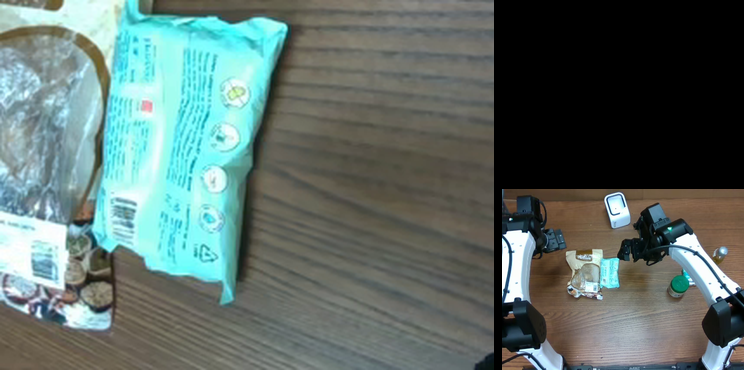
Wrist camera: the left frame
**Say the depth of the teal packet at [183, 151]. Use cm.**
Its depth is about 24.3 cm.

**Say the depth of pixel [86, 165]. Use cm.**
Its depth is about 27.3 cm.

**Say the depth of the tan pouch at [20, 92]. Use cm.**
Its depth is about 27.0 cm.

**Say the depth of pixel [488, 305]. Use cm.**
Its depth is about 23.1 cm.

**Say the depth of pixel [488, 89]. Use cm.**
Its depth is about 21.7 cm.

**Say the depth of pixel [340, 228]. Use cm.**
Its depth is about 24.8 cm.

